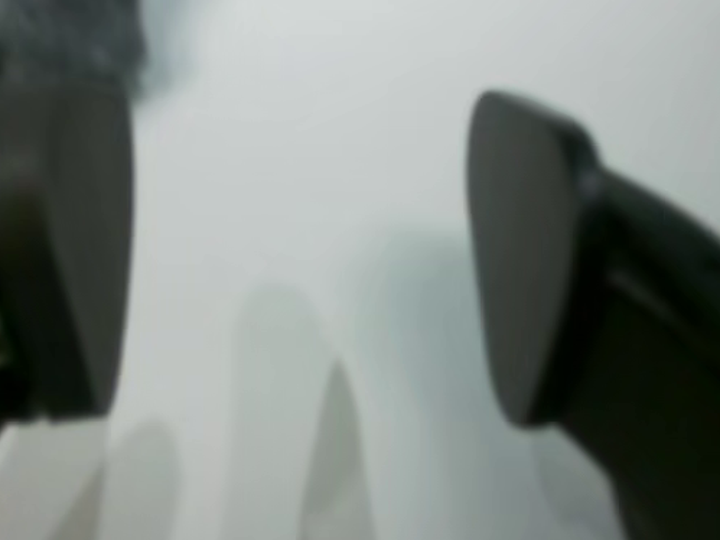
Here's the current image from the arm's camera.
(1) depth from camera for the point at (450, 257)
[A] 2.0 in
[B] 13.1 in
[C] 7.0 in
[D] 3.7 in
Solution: [C] 7.0 in
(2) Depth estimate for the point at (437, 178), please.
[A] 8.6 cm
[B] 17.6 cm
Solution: [B] 17.6 cm
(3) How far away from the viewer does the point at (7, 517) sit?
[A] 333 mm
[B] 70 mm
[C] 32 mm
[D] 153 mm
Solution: [D] 153 mm
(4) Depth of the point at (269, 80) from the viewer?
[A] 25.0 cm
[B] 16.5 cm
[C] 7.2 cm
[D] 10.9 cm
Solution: [B] 16.5 cm
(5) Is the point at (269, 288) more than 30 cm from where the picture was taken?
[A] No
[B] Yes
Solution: [A] No
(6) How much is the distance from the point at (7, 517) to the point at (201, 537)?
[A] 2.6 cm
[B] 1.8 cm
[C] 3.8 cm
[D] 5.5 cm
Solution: [C] 3.8 cm
